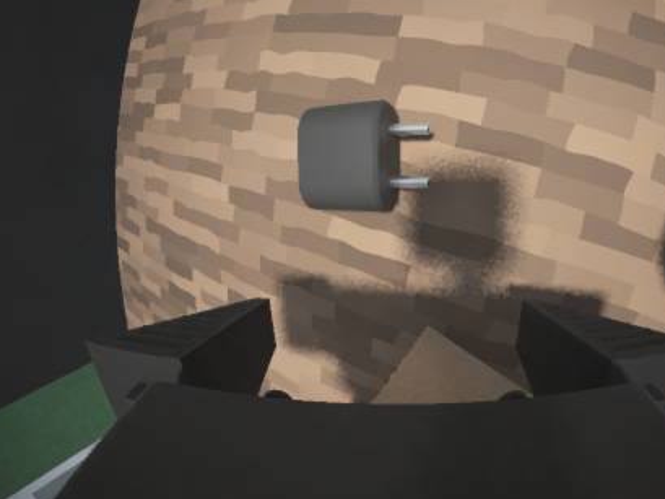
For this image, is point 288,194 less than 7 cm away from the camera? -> No
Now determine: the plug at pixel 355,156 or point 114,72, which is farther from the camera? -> point 114,72
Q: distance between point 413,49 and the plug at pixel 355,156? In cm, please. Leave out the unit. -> 5.1
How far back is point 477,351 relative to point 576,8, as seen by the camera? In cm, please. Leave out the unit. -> 5.1
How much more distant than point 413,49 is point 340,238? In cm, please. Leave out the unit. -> 3.6
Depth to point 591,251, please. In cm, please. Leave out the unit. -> 10.4
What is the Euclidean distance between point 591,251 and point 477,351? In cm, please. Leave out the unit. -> 6.3
